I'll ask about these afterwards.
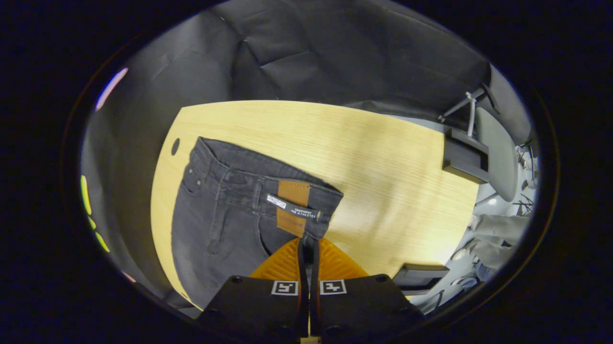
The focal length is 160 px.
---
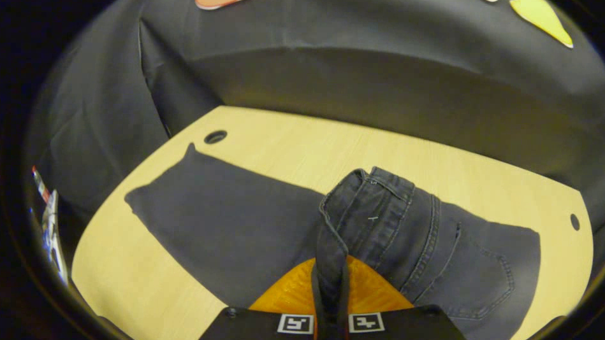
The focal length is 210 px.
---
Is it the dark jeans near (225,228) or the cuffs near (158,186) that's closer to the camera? The dark jeans
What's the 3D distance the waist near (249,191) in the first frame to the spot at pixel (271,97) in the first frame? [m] 0.772m
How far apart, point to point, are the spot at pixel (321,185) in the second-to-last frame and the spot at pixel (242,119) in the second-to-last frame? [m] 0.186m
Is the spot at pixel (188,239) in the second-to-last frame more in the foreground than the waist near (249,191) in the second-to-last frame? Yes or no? No
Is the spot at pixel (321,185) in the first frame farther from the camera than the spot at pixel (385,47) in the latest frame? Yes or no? No
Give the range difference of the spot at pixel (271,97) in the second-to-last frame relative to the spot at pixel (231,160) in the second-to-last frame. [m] 0.532m
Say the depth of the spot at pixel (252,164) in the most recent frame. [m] 0.347m
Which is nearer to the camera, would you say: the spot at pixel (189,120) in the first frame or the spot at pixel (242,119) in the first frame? The spot at pixel (242,119) in the first frame
